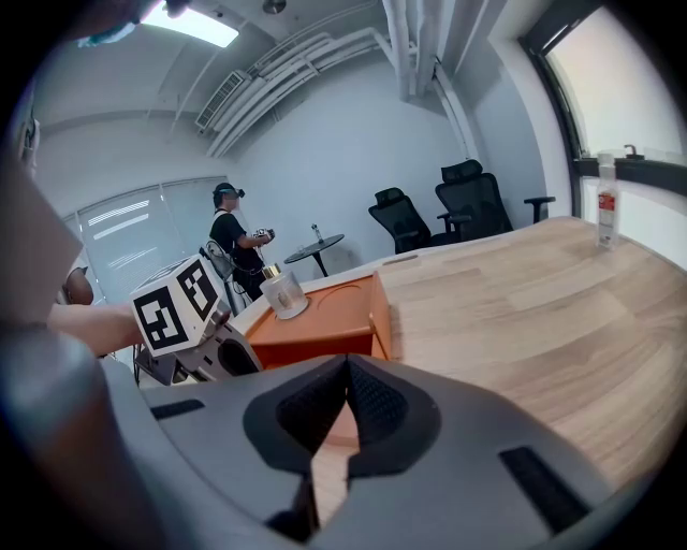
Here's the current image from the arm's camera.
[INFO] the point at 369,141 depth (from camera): 154.5cm
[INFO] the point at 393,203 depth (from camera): 155.8cm
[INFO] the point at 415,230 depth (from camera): 150.7cm
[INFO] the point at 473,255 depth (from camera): 35.4cm
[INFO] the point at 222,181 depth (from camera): 191.3cm
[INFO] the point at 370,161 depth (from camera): 165.2cm
